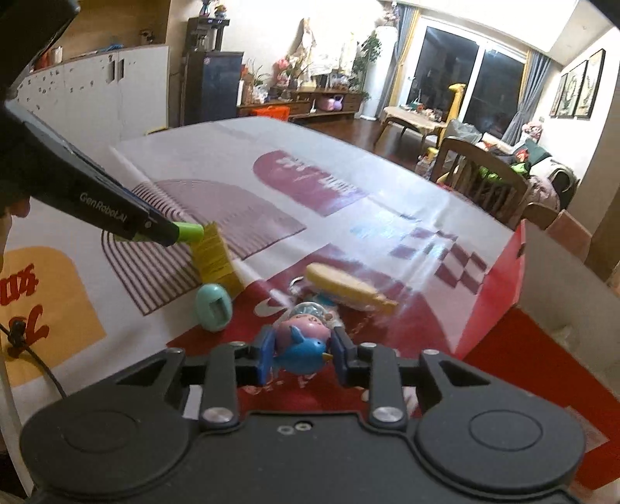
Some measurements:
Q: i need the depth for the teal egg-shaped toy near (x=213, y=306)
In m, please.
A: It's 0.216 meters away.
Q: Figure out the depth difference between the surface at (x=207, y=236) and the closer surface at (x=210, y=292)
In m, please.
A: Depth difference is 0.045 meters.
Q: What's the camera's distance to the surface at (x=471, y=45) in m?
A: Approximately 2.925 meters.
